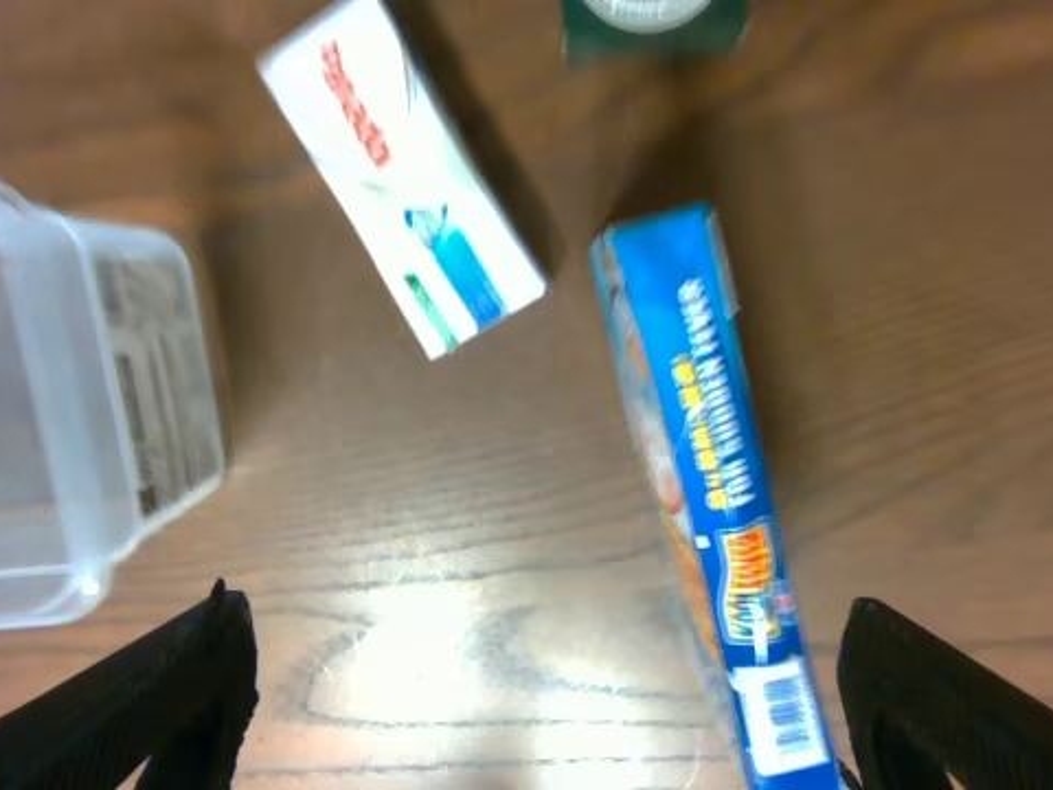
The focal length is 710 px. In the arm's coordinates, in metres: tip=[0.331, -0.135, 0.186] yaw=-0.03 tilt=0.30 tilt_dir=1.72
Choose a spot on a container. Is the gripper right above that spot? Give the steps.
Container: pixel (106, 418)
Where the gripper would land: (575, 412)
Gap right in the picture ≈ -0.140 m
Gap up in the picture ≈ 0.010 m
Picture right, in the arm's axes = (cos(yaw), sin(yaw)) = (cos(-0.03), sin(-0.03)) = (1.000, -0.030)
Picture up, in the arm's axes = (-sin(yaw), cos(yaw)) = (0.030, 1.000)
Move = gap right · picture right + gap up · picture up = -0.140 · (1.000, -0.030) + 0.010 · (0.030, 1.000) = (-0.140, 0.014) m
Target = tip + move = (0.331, -0.135) + (-0.140, 0.014) = (0.191, -0.121) m
Length of the move = √((-0.140)² + 0.014²) = 0.141 m
Lined up (within 0.02 m)? 0.141 ≥ 0.02, so no
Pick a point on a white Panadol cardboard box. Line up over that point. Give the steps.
White Panadol cardboard box: pixel (349, 88)
Where the gripper would land: (575, 412)
Gap right in the picture ≈ -0.079 m
Gap up in the picture ≈ 0.118 m
Picture right, in the arm's axes = (cos(yaw), sin(yaw)) = (cos(-0.03), sin(-0.03)) = (1.000, -0.030)
Picture up, in the arm's axes = (-sin(yaw), cos(yaw)) = (0.030, 1.000)
Move = gap right · picture right + gap up · picture up = -0.079 · (1.000, -0.030) + 0.118 · (0.030, 1.000) = (-0.075, 0.120) m
Target = tip + move = (0.331, -0.135) + (-0.075, 0.120) = (0.256, -0.015) m
Length of the move = √((-0.075)² + 0.120²) = 0.142 m
Lined up to begin with (within 0.02 m)? 0.142 ≥ 0.02, so no
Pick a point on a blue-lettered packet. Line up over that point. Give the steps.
Blue-lettered packet: pixel (657, 255)
Where the gripper would land: (575, 412)
Gap right in the picture ≈ 0.022 m
Gap up in the picture ≈ 0.058 m
Picture right, in the arm's axes = (cos(yaw), sin(yaw)) = (cos(-0.03), sin(-0.03)) = (1.000, -0.030)
Picture up, in the arm's axes = (-sin(yaw), cos(yaw)) = (0.030, 1.000)
Move = gap right · picture right + gap up · picture up = 0.022 · (1.000, -0.030) + 0.058 · (0.030, 1.000) = (0.024, 0.057) m
Target = tip + move = (0.331, -0.135) + (0.024, 0.057) = (0.355, -0.078) m
Length of the move = √(0.024² + 0.057²) = 0.062 m
Lined up to begin with (within 0.02 m)? 0.062 ≥ 0.02, so no
